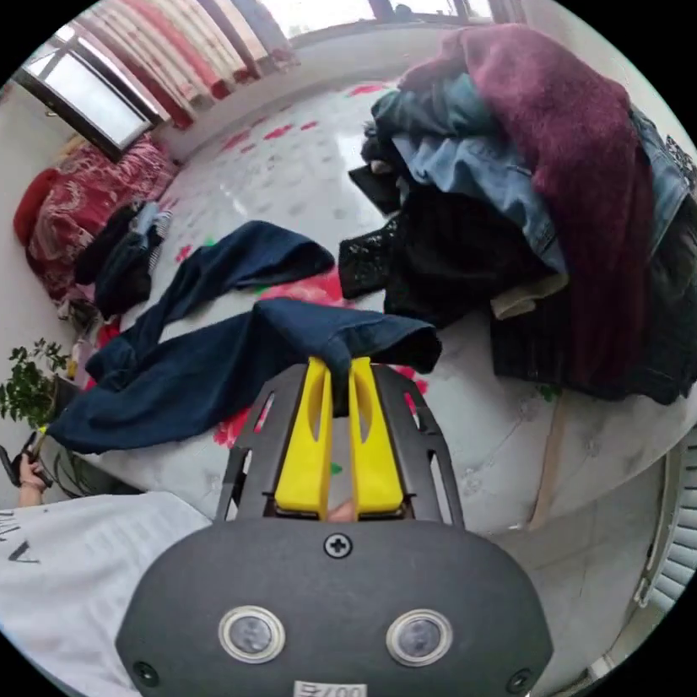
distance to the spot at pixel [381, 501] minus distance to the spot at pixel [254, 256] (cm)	-43
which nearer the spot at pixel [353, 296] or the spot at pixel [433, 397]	spot at pixel [433, 397]
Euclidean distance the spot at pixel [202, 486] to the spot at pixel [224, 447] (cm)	10
